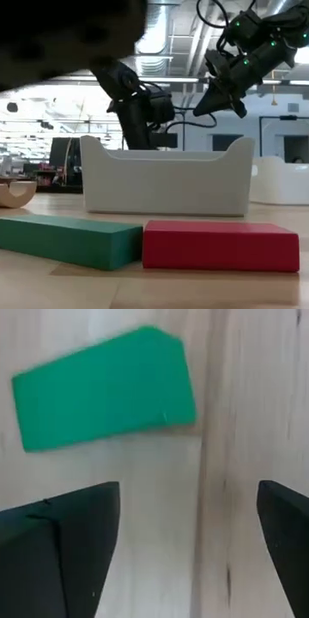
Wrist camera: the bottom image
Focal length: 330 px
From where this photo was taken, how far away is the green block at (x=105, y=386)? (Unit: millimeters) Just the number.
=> 109
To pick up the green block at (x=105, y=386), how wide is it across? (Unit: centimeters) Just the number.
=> 3.0
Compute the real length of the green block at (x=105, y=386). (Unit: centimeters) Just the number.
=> 6.2
